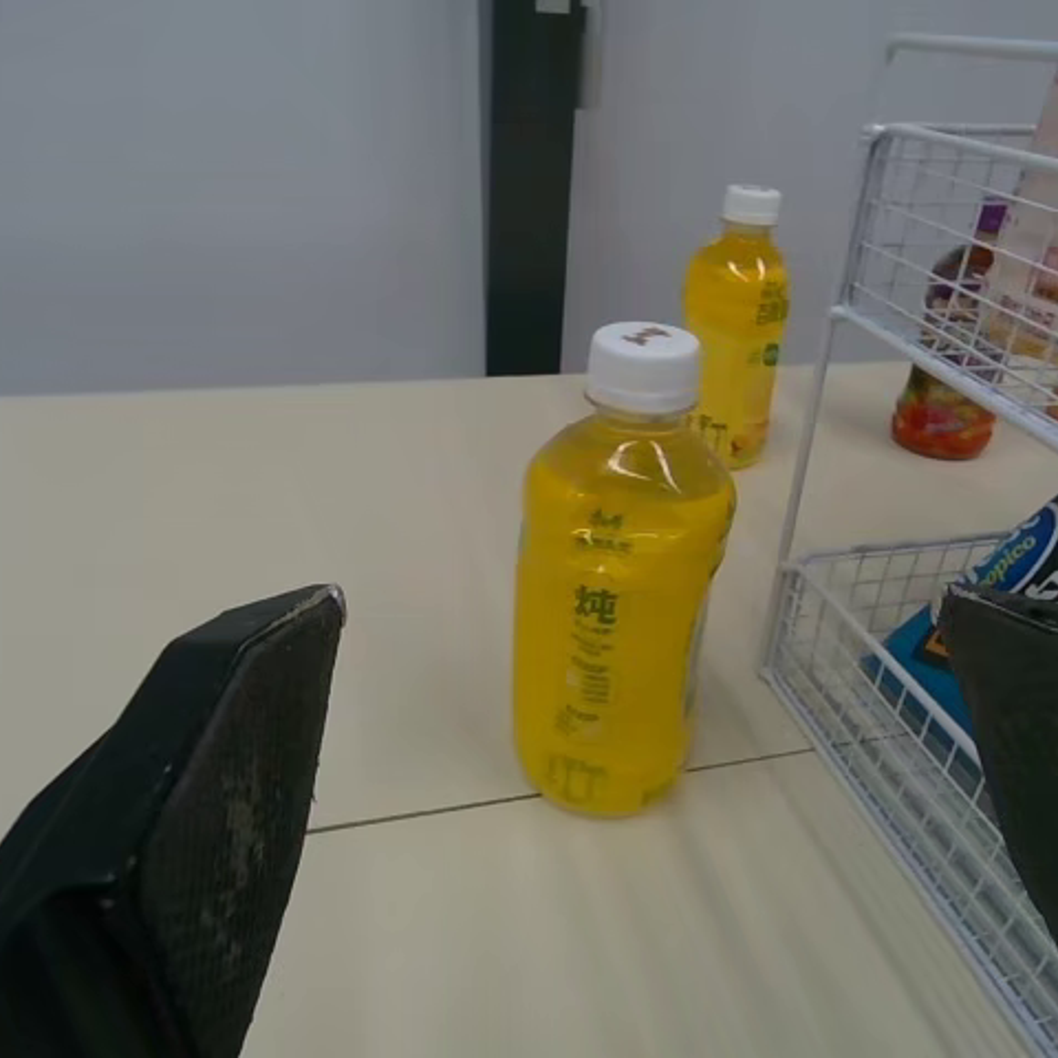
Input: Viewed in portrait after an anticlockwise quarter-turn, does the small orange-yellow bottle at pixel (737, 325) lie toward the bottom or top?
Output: Top.
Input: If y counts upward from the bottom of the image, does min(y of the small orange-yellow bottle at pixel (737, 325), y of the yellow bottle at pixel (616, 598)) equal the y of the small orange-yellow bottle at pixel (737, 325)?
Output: No.
